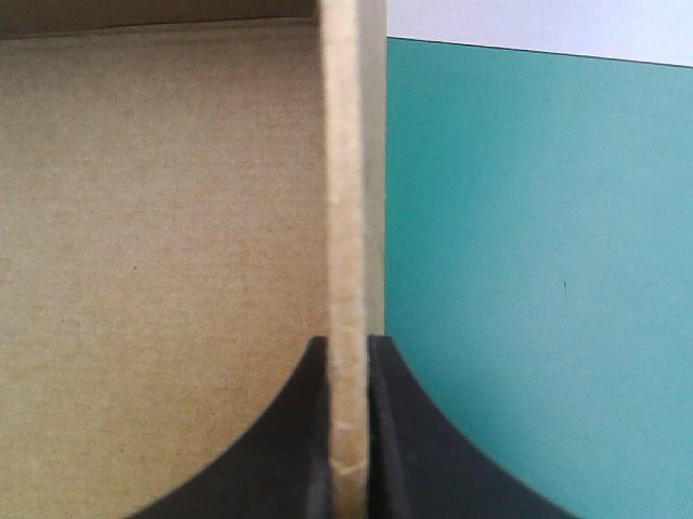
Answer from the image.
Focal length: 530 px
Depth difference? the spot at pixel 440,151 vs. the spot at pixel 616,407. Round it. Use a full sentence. Measured from the camera, the spot at pixel 440,151 sits behind the spot at pixel 616,407 by 13 centimeters.
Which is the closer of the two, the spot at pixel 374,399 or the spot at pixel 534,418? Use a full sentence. When the spot at pixel 374,399 and the spot at pixel 534,418 are compared by distance to the camera, the closer is the spot at pixel 374,399.
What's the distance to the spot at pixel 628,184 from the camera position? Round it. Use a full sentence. The camera sees the spot at pixel 628,184 at a depth of 42 centimeters.
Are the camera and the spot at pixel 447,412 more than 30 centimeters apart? Yep.
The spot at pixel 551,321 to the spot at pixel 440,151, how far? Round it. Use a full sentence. A straight line from the spot at pixel 551,321 to the spot at pixel 440,151 would be 18 centimeters long.
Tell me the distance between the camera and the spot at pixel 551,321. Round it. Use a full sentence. In this image, the depth of the spot at pixel 551,321 is roughly 39 centimeters.
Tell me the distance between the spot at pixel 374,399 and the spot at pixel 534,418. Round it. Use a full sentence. The vector from the spot at pixel 374,399 to the spot at pixel 534,418 has a length of 31 centimeters.
